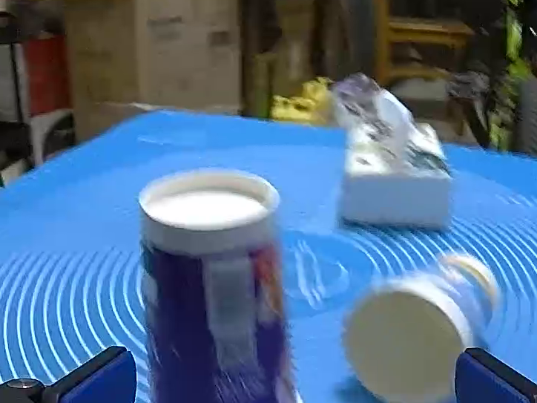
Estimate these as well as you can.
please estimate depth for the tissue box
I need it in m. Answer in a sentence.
Along the camera's viewing axis, the tissue box is 0.450 m out.
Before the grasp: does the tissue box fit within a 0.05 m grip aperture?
nope
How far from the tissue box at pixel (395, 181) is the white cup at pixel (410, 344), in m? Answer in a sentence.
Taking depth into account, the white cup and the tissue box are 0.208 m apart.
